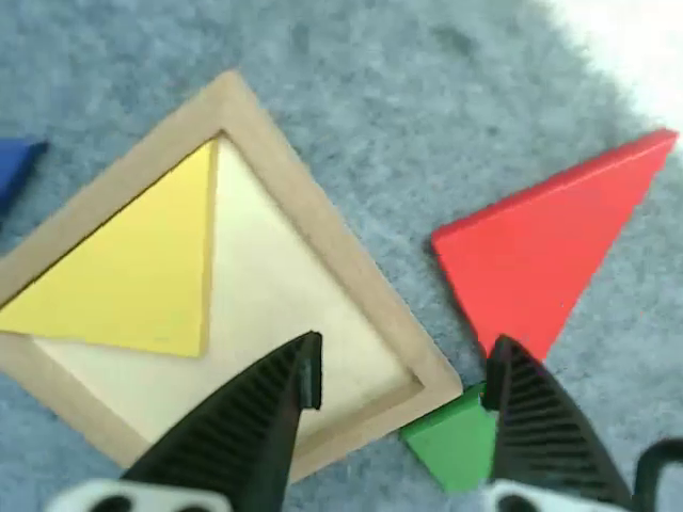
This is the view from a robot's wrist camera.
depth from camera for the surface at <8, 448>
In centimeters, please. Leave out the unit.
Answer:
18.7
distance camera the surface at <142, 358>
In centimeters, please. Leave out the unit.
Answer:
16.5
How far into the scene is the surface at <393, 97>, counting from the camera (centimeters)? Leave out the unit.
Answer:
13.0
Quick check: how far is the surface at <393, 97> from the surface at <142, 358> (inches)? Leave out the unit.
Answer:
4.7
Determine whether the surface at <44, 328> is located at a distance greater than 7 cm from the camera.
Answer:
yes
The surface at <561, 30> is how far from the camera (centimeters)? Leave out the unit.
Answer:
12.3
